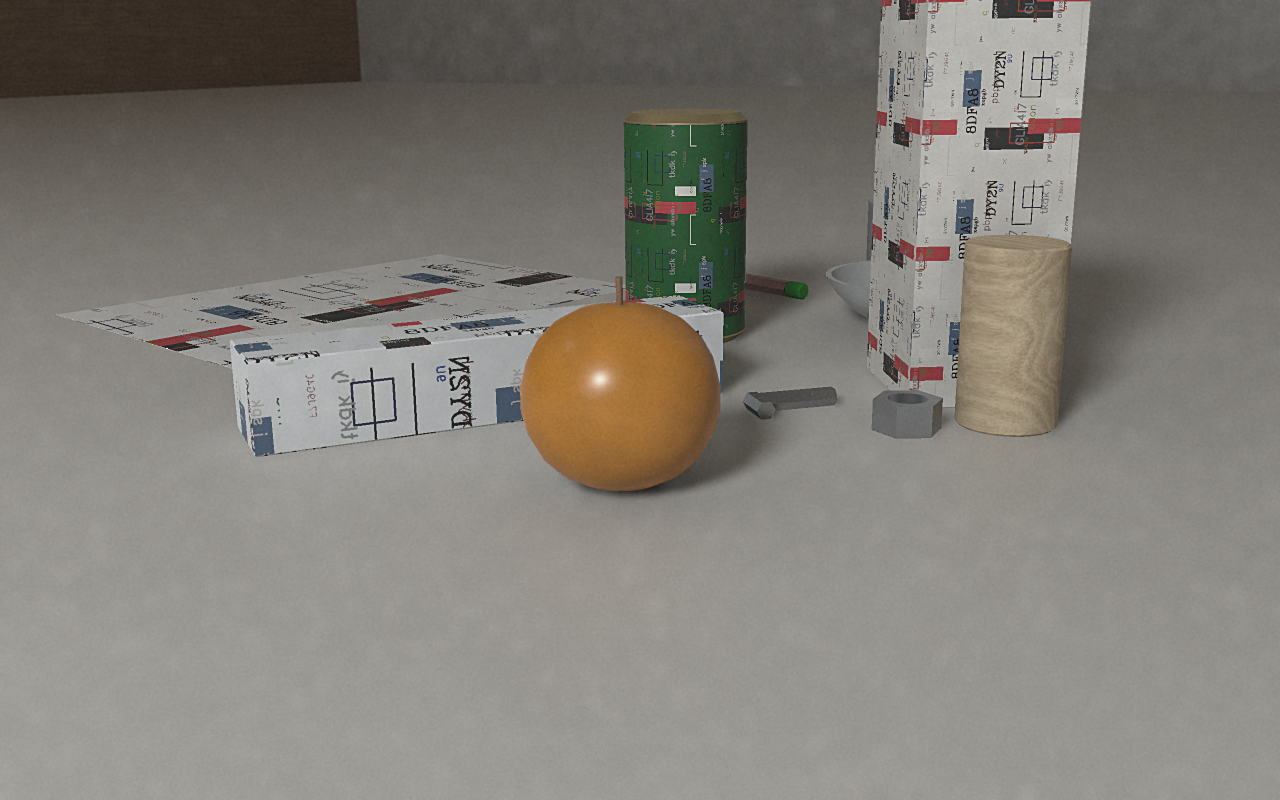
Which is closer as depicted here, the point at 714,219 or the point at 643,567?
the point at 643,567

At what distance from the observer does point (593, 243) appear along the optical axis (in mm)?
1048

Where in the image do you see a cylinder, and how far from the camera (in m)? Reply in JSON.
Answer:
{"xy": [1012, 334], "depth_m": 0.522}

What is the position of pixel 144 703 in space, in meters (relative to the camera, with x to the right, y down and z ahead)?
(-0.125, 0.076, 0.325)

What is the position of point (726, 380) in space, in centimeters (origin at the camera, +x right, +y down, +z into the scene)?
(4.2, -0.9, 62.6)

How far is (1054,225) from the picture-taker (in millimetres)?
557

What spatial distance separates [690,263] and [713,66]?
3924 mm

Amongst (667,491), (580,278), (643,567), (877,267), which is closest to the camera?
(643,567)

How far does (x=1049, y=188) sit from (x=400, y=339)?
0.928 ft

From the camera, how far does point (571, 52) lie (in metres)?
4.715

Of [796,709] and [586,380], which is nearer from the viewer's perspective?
[796,709]

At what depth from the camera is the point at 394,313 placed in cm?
78.5

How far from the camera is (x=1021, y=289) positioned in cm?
51.7

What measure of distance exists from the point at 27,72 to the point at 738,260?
392.1cm

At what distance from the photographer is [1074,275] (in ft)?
2.923

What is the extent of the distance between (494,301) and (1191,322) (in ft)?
1.366

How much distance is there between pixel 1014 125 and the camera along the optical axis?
0.544 meters

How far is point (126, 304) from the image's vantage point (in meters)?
0.818
